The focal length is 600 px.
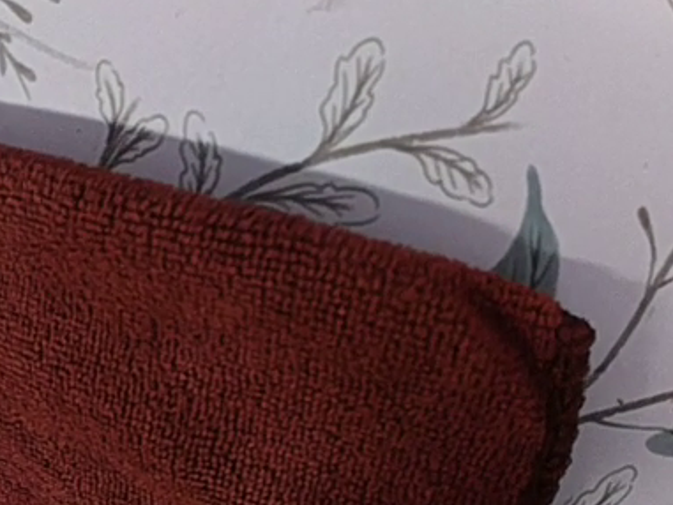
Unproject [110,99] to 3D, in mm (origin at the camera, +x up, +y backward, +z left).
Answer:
(22, -83, 34)

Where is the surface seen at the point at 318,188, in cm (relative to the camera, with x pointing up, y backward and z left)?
(0.8, -7.9, 0.2)

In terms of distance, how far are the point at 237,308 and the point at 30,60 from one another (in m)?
0.05

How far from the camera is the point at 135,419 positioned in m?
0.09

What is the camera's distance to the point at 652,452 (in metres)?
0.08

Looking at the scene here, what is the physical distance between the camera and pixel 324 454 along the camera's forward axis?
0.271 ft

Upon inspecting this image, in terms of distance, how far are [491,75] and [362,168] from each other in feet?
0.07

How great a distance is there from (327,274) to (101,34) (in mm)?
49

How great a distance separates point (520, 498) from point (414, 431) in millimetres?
19

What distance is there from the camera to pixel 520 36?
70mm

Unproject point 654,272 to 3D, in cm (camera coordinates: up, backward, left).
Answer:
(-0.2, -7.2, -4.2)

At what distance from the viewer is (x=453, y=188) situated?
0.08 meters

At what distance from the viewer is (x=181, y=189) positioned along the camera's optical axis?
0.08 meters

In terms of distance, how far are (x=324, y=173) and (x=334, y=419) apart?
0.03 meters

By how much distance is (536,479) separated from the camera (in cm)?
7.7

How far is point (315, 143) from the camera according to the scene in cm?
7.8

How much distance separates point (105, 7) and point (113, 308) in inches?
1.73

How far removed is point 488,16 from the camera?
0.230ft
